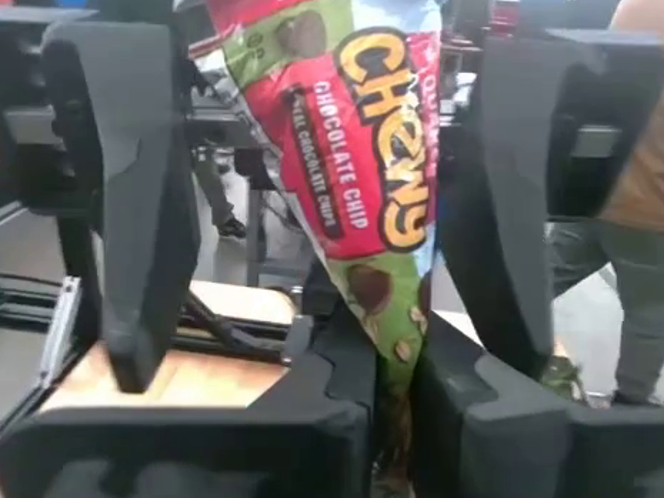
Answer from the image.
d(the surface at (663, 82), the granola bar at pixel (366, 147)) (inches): 4
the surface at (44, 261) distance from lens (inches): 97
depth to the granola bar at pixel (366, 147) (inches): 3
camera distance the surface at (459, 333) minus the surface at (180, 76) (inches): -1
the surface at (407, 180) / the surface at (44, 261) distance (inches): 113
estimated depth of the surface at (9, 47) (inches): 5
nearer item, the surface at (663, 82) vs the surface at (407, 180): surface at (407, 180)
